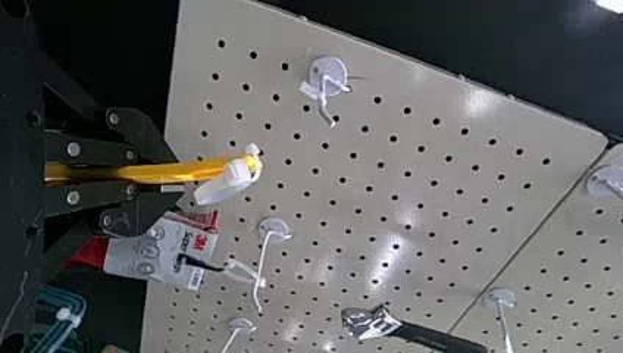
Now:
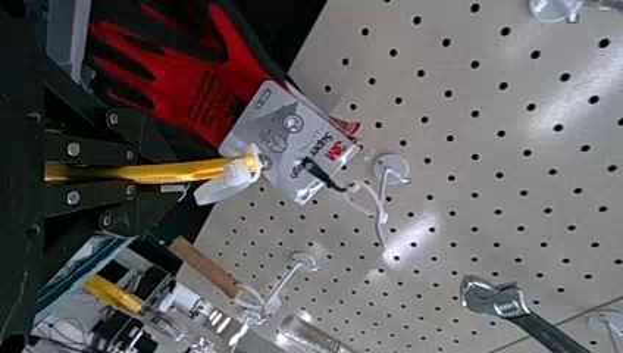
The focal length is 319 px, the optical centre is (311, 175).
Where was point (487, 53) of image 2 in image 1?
[301, 126]
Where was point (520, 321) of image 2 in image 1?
[400, 333]
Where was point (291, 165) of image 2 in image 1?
[170, 263]
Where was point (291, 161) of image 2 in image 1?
[169, 260]
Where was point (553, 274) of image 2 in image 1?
[439, 274]
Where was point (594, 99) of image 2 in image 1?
[394, 138]
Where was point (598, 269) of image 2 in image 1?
[468, 260]
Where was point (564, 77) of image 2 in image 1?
[366, 128]
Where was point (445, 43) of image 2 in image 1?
[269, 126]
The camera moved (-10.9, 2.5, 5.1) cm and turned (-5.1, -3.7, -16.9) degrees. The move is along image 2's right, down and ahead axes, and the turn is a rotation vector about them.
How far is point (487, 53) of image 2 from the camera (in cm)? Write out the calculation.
Match in image 1: (301, 126)
Lens distortion: small
With the camera's turn undone = (301, 126) rotated by (5.1, 3.7, 16.9) degrees = (341, 99)
Shift in x = 341 - 487 = -146 px
Pixels from centre = 341 - 311 = 30 px
Depth = (focal length * move right - pixels from centre * move ahead) / shift = (319 * (-10.9) - 30 * 5.1) / (-146) = (-3477.1 - 153) / (-146) = -3630.1 / (-146) = 24.9 cm
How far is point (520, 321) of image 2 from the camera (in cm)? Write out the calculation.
Match in image 1: (400, 333)
Lens distortion: small
With the camera's turn undone = (400, 333) rotated by (5.1, 3.7, 16.9) degrees = (373, 323)
Shift in x = 373 - 520 = -147 px
Pixels from centre = 373 - 311 = 62 px
Depth = (focal length * move right - pixels from centre * move ahead) / shift = (319 * (-10.9) - 62 * 5.1) / (-147) = (-3477.1 - 316.2) / (-147) = -3793.3 / (-147) = 25.8 cm
